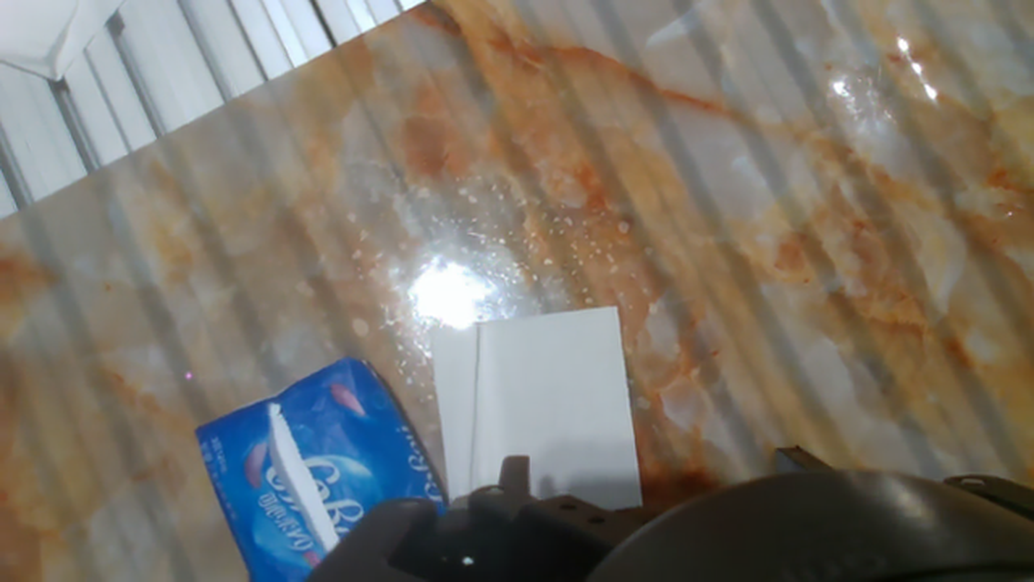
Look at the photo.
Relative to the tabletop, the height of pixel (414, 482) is 44 mm.
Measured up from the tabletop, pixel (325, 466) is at 59 mm.
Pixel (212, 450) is 52 mm above the tabletop.
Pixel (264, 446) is 60 mm above the tabletop.
